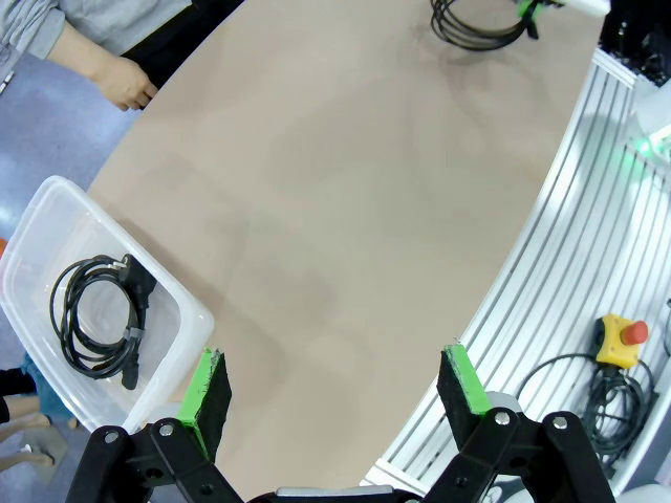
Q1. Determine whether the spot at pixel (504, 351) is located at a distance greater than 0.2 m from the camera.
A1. yep

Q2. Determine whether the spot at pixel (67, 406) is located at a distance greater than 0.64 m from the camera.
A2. nope

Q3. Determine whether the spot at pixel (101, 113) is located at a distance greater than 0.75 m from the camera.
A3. yep

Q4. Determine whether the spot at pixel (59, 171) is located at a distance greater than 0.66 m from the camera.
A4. yep

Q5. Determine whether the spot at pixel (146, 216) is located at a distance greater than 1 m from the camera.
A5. nope

